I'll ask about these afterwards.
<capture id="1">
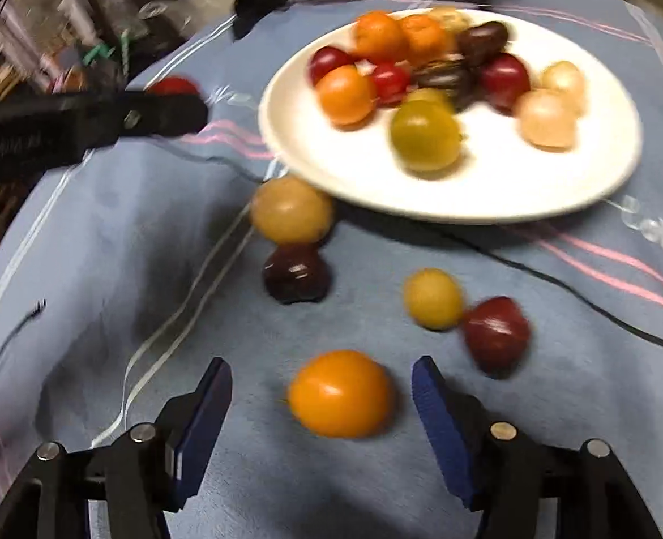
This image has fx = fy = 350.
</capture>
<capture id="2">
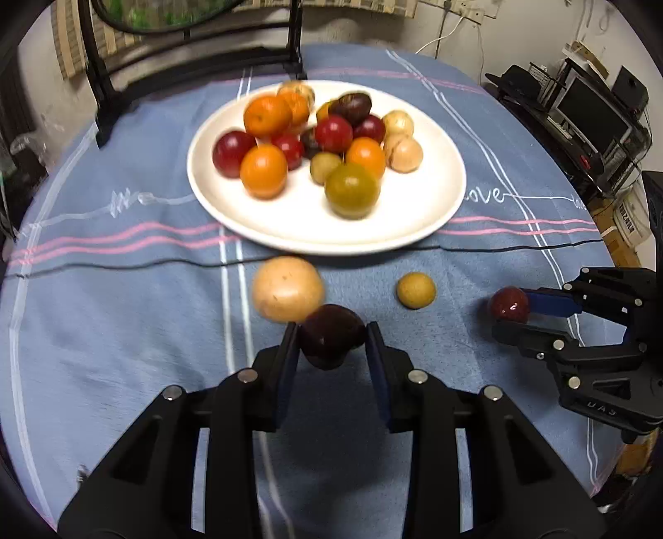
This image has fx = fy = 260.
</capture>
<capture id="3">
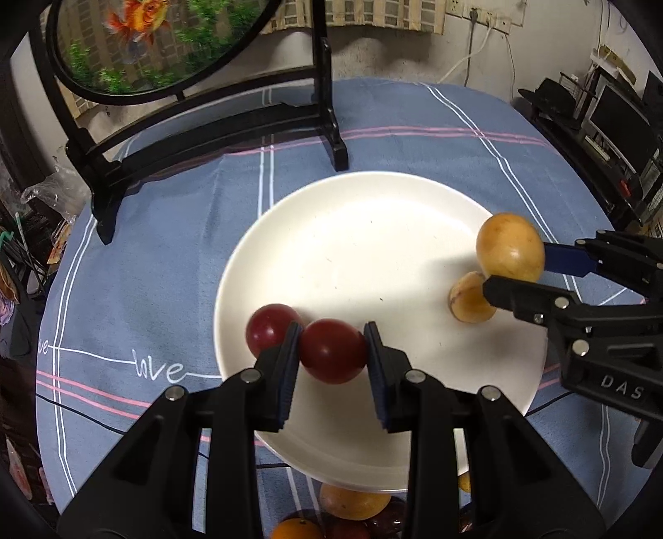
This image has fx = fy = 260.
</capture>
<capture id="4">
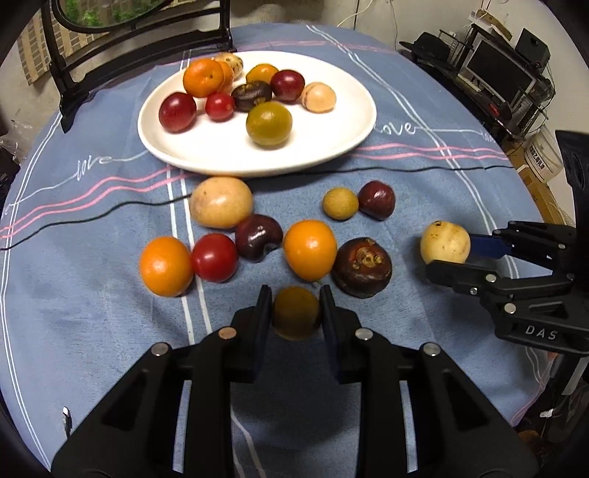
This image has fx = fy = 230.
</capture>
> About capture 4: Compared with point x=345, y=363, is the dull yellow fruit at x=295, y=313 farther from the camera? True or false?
true
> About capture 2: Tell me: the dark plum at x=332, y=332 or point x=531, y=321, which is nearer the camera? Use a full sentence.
Looking at the dark plum at x=332, y=332 and point x=531, y=321, the camera sits closer to the dark plum at x=332, y=332.
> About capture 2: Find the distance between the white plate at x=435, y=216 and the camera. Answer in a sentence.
The distance from the camera to the white plate at x=435, y=216 comes out to 177 mm.
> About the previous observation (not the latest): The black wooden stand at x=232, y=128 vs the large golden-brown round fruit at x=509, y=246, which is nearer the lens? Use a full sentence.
In the comparison between the black wooden stand at x=232, y=128 and the large golden-brown round fruit at x=509, y=246, the closer to the camera is the large golden-brown round fruit.
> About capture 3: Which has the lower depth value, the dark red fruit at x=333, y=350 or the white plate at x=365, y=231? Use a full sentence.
The nearer to the camera, of the dark red fruit at x=333, y=350 and the white plate at x=365, y=231, is the dark red fruit.
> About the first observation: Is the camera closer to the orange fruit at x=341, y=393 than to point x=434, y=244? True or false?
true
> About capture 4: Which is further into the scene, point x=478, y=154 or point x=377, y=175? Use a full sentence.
Of point x=478, y=154 and point x=377, y=175, the one farther from the camera is point x=478, y=154.
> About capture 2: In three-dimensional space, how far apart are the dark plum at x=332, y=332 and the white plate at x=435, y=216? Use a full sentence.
The white plate at x=435, y=216 lies at a distance from the dark plum at x=332, y=332 of about 122 mm.
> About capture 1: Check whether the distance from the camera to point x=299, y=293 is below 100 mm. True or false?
false
